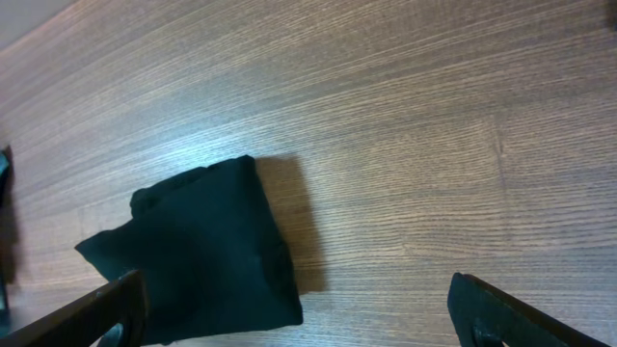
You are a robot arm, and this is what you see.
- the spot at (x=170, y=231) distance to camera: 10 inches.
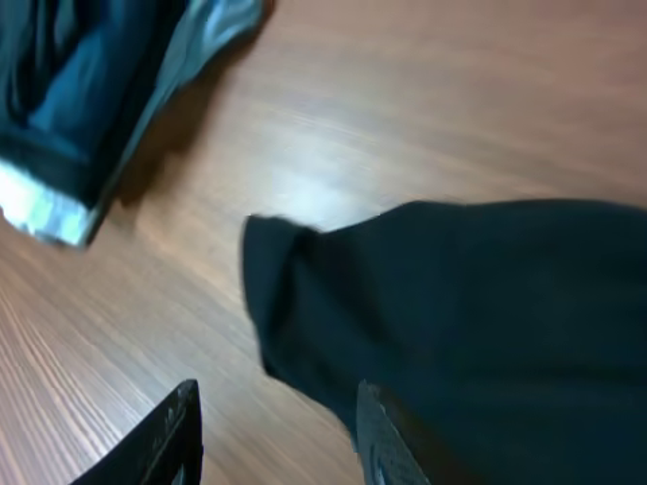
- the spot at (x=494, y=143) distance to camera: 10 inches.
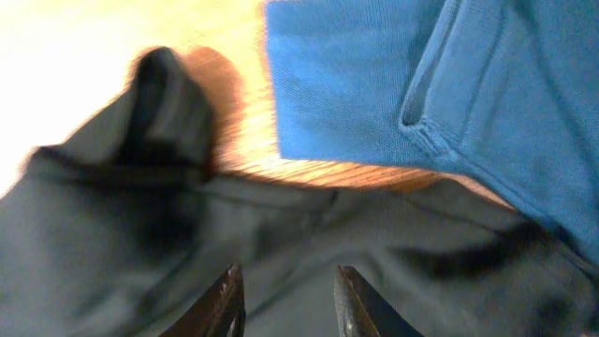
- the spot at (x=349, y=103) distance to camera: 6 inches.
